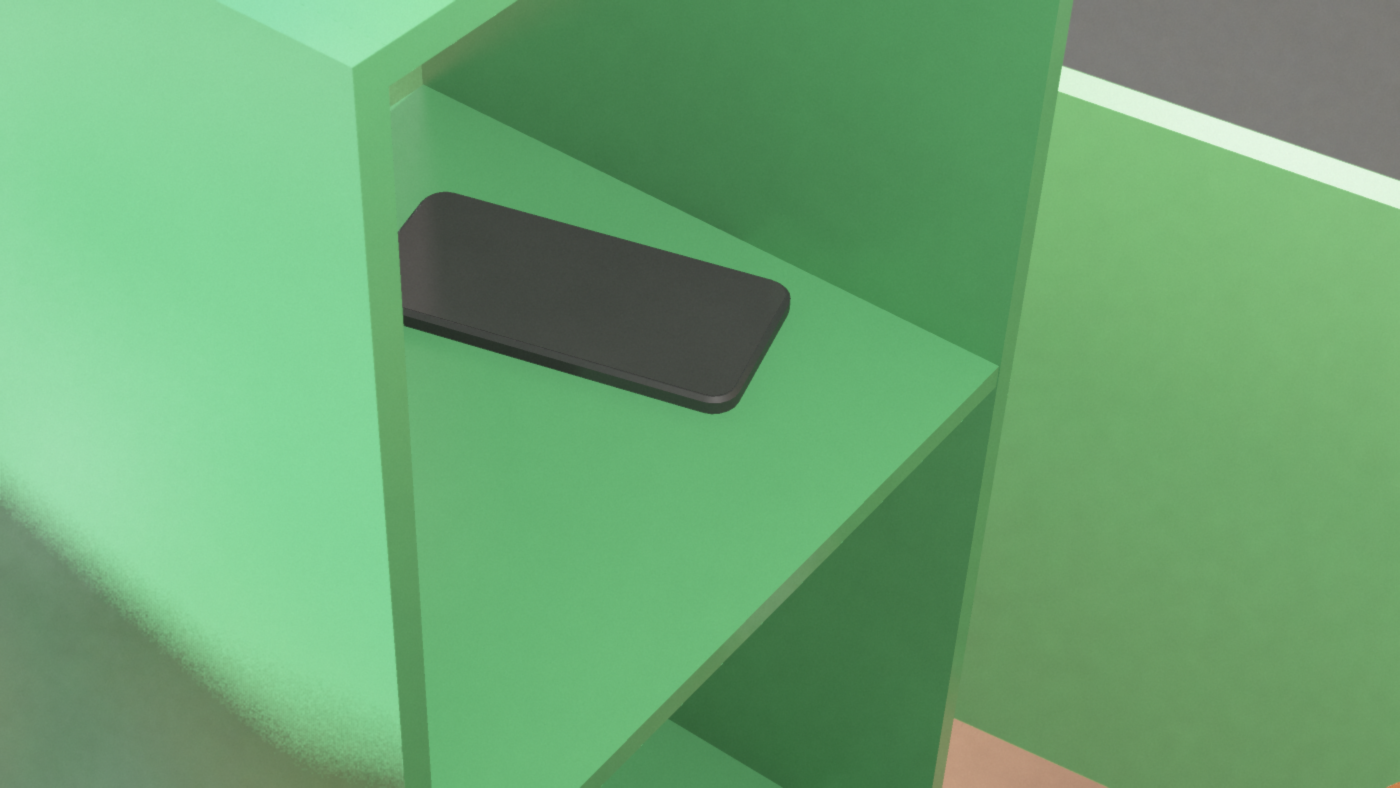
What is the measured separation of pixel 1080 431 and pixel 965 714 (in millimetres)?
256

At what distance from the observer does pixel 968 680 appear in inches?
56.62

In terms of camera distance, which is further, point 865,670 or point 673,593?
point 865,670

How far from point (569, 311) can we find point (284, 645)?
0.850 feet

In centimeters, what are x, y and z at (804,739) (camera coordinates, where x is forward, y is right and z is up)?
(103.2, 4.5, -14.7)

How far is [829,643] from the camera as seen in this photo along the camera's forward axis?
0.985 m

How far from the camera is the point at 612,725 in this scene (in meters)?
0.714

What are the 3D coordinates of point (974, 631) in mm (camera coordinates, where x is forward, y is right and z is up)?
(1410, 160, -138)

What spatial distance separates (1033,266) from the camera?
1225mm

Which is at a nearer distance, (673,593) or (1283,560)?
(673,593)

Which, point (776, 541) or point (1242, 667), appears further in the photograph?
point (1242, 667)

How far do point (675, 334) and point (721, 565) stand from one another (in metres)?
0.102

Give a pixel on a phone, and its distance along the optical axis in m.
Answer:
(586,302), 0.843 m

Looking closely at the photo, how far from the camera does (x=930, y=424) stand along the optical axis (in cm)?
81.5

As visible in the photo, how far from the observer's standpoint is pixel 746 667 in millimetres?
1030

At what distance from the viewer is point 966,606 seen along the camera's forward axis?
0.926 metres

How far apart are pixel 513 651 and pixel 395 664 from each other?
0.530 feet

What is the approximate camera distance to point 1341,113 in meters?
2.655
